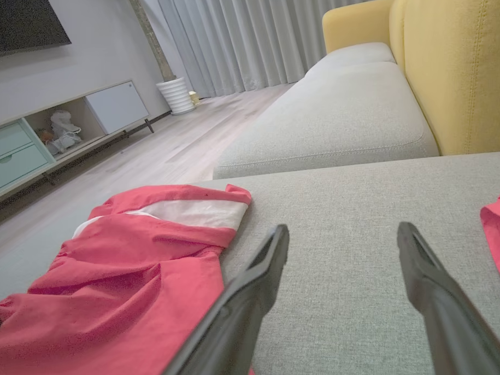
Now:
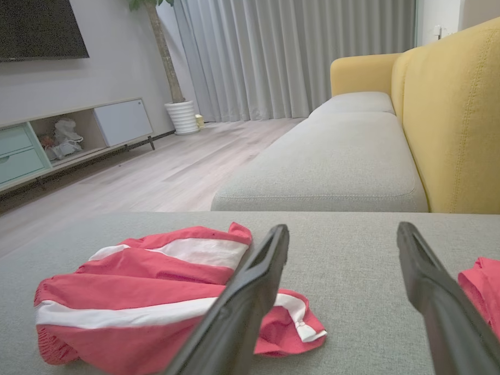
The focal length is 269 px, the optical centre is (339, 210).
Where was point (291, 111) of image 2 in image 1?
[286, 76]
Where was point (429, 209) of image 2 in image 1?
[440, 152]
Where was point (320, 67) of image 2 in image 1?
[312, 26]
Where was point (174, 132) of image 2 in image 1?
[170, 112]
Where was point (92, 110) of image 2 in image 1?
[84, 98]
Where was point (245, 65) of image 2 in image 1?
[232, 31]
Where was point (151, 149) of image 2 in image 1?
[150, 132]
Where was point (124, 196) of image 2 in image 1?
[131, 181]
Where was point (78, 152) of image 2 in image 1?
[79, 143]
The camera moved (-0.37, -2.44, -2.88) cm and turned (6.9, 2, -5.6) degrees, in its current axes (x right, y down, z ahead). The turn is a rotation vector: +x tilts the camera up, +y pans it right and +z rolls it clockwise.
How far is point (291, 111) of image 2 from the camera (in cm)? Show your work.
Match in image 1: (286, 76)
Lens distortion: small
With the camera's turn undone = (286, 76) rotated by (-6.9, -2, 5.6) degrees = (290, 109)
Disparity in y = 109 − 111 = -2 px, too small to triangulate
Depth by eye ≈ 378.2 cm
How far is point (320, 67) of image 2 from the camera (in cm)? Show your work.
Match in image 1: (312, 26)
Lens distortion: small
With the camera's turn undone = (312, 26) rotated by (-6.9, -2, 5.6) degrees = (320, 68)
Disparity in y = 68 − 67 = 1 px, too small to triangulate
Depth by eye ≈ 349.0 cm
